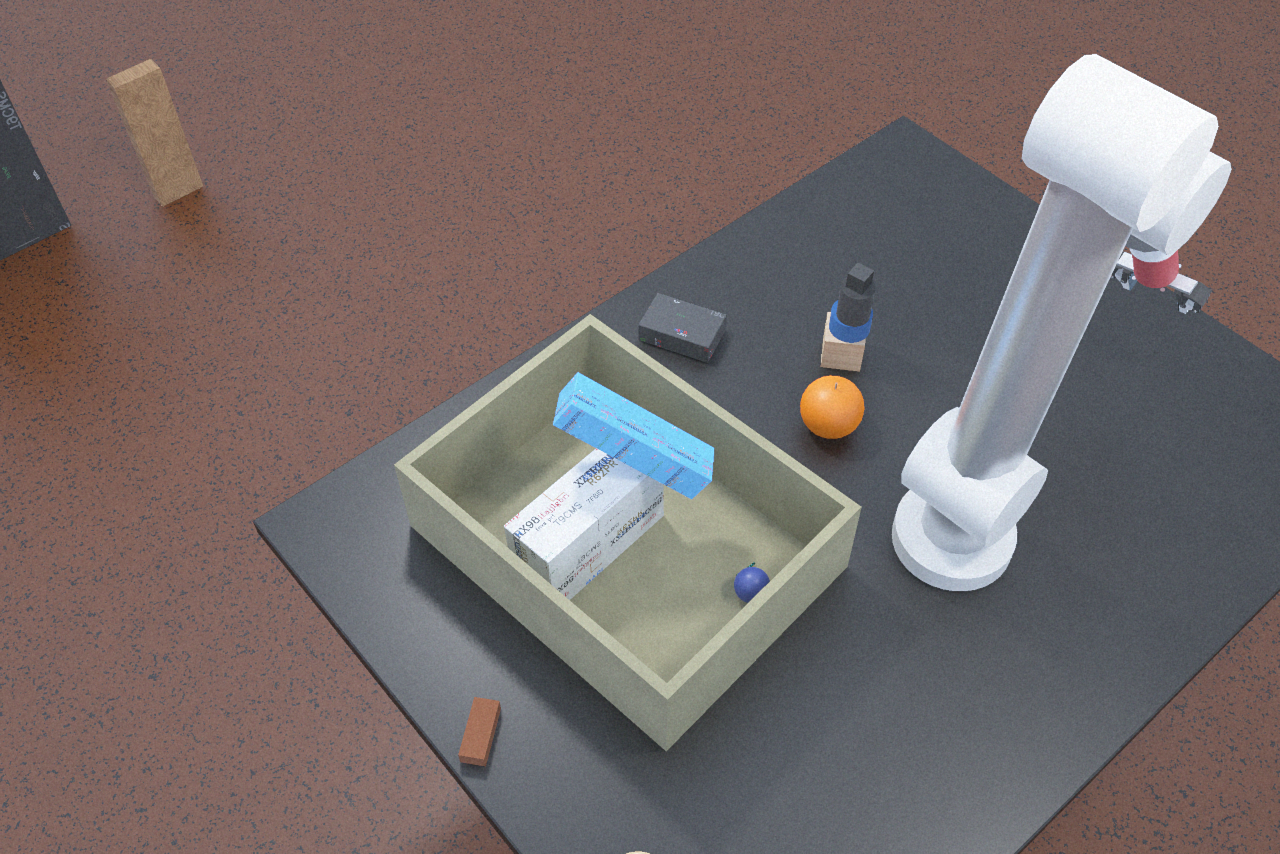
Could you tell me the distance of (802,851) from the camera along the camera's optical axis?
124.1cm

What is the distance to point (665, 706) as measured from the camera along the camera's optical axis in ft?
4.015

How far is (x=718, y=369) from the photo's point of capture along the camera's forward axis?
1612 millimetres

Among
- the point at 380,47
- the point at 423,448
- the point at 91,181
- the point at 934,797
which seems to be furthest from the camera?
the point at 380,47

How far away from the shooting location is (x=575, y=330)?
4.897 feet

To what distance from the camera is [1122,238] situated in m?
1.077

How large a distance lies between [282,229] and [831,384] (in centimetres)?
165.6

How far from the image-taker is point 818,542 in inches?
51.72

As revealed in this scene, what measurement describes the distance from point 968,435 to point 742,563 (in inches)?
11.91

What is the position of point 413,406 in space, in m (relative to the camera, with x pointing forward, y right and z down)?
(2.472, -0.438, -0.040)

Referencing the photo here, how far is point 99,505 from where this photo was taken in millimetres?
2336

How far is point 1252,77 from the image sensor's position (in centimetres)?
306.9

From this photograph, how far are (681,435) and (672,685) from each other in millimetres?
284

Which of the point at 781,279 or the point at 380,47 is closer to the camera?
the point at 781,279

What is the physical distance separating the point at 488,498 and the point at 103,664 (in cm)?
102.0

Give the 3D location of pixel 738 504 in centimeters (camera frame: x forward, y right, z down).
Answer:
(148.4, 11.4, 9.0)

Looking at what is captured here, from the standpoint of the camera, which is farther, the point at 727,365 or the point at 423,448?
the point at 727,365

